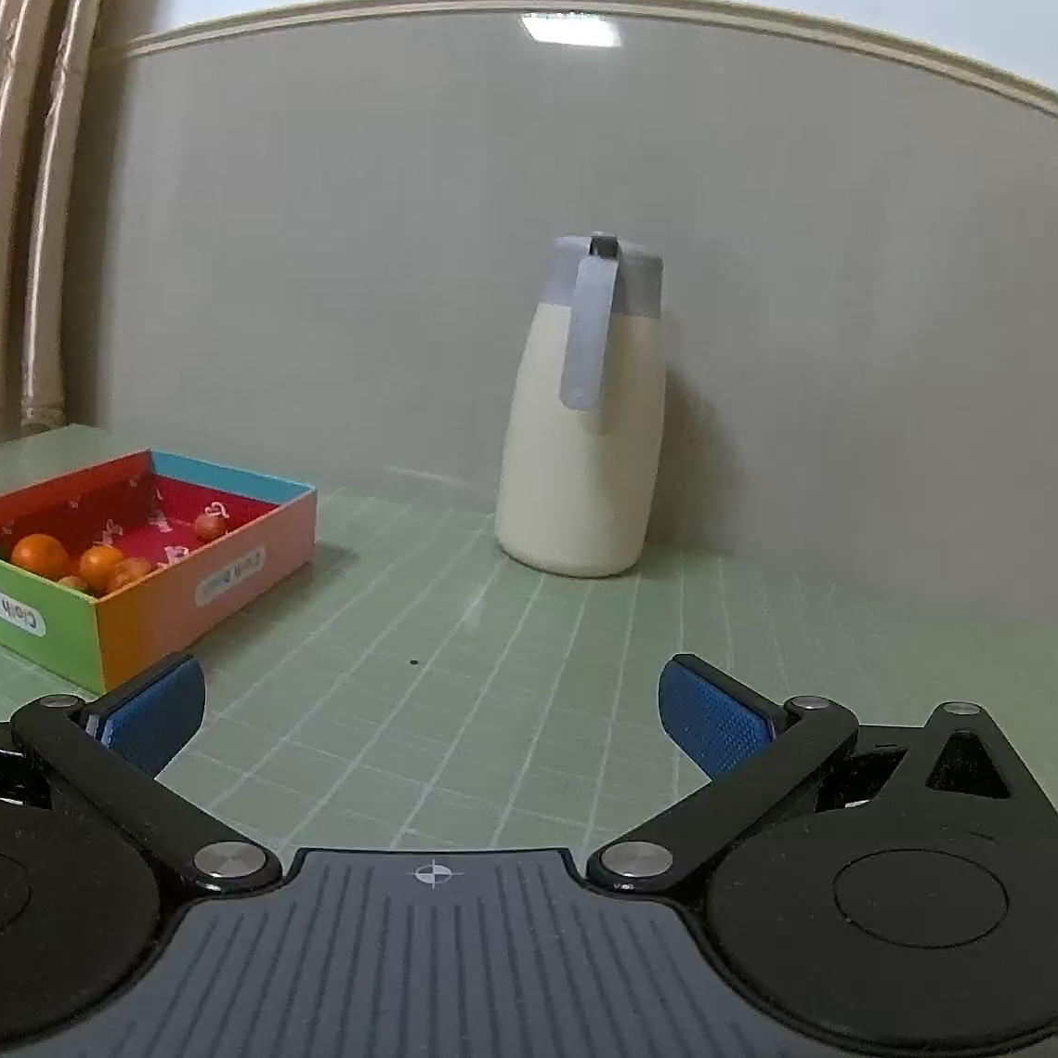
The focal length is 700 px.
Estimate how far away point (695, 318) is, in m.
0.609
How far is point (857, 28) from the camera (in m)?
0.477
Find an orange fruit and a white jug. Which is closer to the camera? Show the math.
Orange fruit: at (40, 553), depth ≈ 38.9 cm
White jug: at (581, 448), depth ≈ 51.3 cm
Compare the depths: 38.9 < 51.3
Answer: orange fruit
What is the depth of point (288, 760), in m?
0.300
